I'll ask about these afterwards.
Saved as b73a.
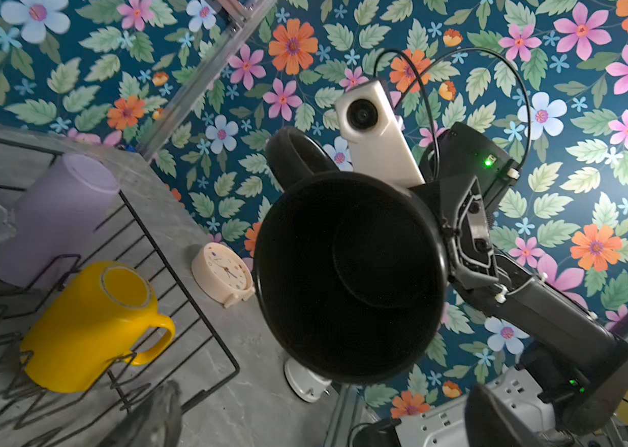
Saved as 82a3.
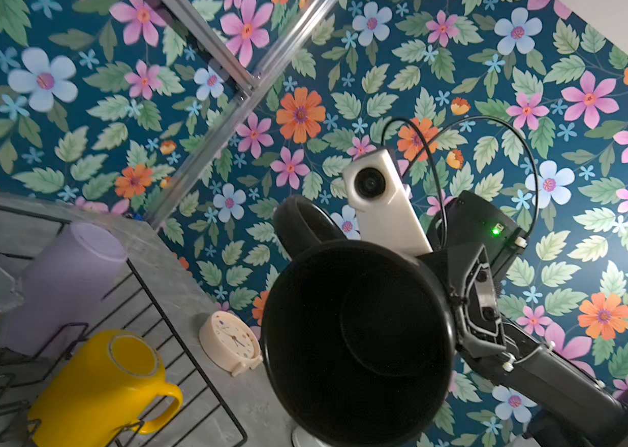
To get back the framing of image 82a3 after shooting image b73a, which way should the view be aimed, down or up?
up
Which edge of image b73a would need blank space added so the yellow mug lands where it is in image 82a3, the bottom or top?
top
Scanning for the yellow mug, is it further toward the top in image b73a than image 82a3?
yes
